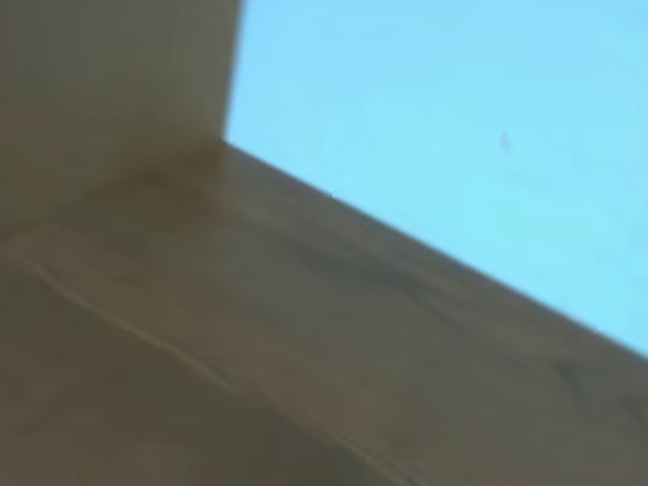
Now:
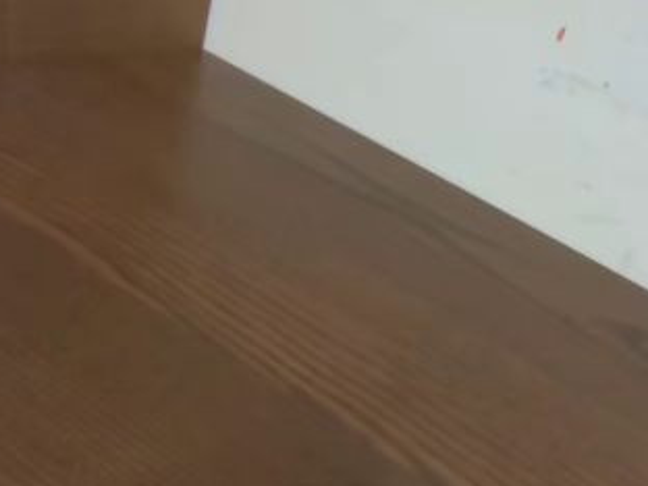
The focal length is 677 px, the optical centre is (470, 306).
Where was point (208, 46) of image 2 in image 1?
[229, 139]
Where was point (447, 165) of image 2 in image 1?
[425, 231]
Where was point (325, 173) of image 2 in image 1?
[333, 255]
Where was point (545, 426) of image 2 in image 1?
[497, 449]
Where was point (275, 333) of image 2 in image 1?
[318, 402]
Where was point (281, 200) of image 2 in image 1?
[306, 287]
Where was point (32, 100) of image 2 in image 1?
[119, 226]
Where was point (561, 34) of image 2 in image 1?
[505, 141]
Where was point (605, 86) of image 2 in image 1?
[539, 179]
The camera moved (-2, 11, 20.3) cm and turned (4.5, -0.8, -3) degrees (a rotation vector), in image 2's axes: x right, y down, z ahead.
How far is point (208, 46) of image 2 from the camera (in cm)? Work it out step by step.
Same point in image 1: (229, 139)
Lens distortion: small
With the camera's turn undone = (229, 139) rotated by (-4.5, 0.8, 3) degrees = (251, 183)
Shift in y = 183 - 46 = 137 px
Pixels from centre = 183 - 306 = -123 px
Depth = (focal length × move down - pixels from centre × move ahead) / shift = (677 × 11 - (-123) × 20.3) / 137 = (7447 - (-2496.9)) / 137 = 9943.9 / 137 = 72.6 cm
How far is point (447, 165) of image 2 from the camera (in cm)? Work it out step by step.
Same point in image 1: (425, 231)
Lens distortion: small
With the camera's turn undone = (425, 231) rotated by (-4.5, 0.8, 3) degrees = (437, 282)
Shift in y = 282 - 165 = 117 px
Pixels from centre = 282 - 306 = -24 px
Depth = (focal length × move down - pixels from centre × move ahead) / shift = (677 × 11 - (-24) × 20.3) / 117 = (7447 - (-487.2)) / 117 = 7934.2 / 117 = 67.8 cm
